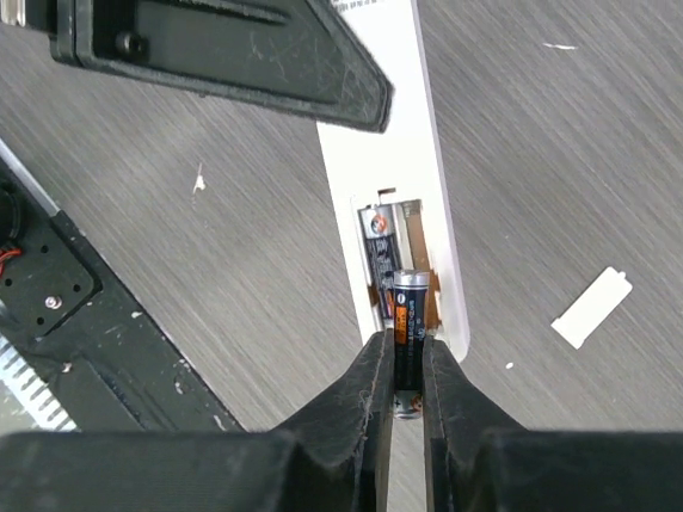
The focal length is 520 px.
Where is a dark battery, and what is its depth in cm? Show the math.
Pixel: (410, 279)
Edges: (411, 271), (411, 392)
Size in pixels = 392 - 271 = 121 px
True size ≈ 3.3 cm
Depth = focal length · true size / size in pixels = 520 · 3.3 / 121 = 14.2 cm
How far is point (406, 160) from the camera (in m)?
0.160
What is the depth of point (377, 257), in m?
0.169
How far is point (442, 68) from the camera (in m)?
0.387
